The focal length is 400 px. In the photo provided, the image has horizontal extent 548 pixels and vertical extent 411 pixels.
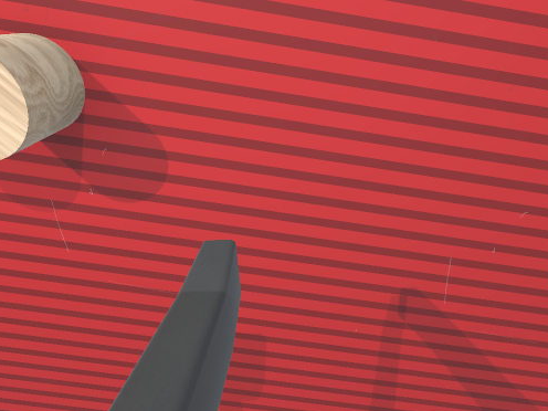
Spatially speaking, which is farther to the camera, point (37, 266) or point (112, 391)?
point (112, 391)

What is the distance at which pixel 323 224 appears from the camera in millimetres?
239

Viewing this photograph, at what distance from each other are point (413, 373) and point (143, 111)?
0.826 ft

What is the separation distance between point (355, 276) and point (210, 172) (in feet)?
0.364

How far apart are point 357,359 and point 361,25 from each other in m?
0.216

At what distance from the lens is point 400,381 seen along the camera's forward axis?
0.292 metres

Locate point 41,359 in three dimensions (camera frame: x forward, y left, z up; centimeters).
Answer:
(29.1, 16.7, -11.1)

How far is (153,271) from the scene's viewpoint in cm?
25.6

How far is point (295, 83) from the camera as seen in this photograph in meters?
0.205

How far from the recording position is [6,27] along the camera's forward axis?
0.197m

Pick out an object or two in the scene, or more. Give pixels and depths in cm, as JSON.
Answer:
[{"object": "cylinder", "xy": [32, 91], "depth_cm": 16.6}]

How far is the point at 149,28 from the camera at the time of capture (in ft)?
0.640

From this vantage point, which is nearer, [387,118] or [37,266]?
[387,118]

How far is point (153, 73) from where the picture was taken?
0.670ft

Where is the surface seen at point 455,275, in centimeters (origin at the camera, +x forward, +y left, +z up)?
(25.2, -11.4, -4.4)

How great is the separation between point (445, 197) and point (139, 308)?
205mm

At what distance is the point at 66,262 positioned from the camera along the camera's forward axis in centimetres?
25.5

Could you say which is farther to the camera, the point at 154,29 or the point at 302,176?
the point at 302,176
